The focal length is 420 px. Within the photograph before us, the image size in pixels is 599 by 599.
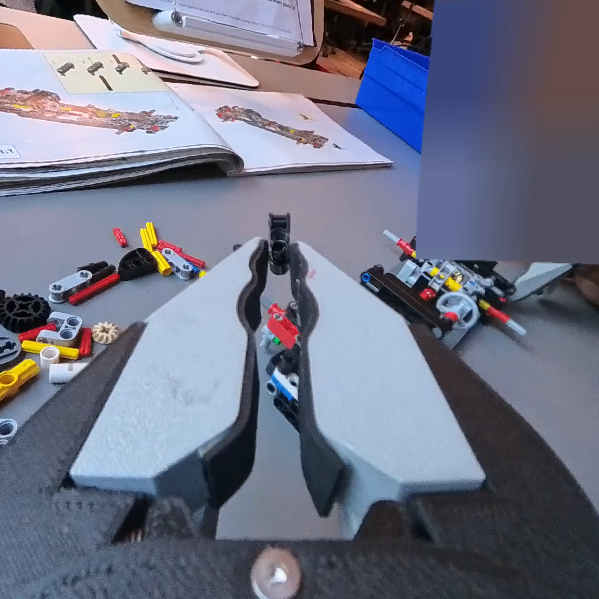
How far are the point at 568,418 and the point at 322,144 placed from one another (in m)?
0.380

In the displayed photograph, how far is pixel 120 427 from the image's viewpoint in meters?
0.071

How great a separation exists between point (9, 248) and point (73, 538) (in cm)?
21.6

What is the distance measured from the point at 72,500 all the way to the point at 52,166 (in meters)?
0.270

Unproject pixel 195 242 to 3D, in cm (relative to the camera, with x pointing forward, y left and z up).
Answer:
(28.4, 7.3, 4.0)

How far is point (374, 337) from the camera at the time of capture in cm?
9.3

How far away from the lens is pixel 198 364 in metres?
0.084

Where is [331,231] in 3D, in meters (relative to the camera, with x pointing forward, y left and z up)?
(0.368, -0.027, 0.061)

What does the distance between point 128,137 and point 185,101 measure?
0.506 ft

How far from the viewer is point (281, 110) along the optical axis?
545 mm

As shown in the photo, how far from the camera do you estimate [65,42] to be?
0.465 meters

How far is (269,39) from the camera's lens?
19.83 inches

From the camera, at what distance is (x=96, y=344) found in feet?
0.653

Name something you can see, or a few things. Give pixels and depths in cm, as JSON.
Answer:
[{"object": "small black connector", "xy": [279, 243], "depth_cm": 14.2}, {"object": "bench", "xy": [214, 205], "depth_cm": 32.7}]

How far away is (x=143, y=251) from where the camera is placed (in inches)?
9.77
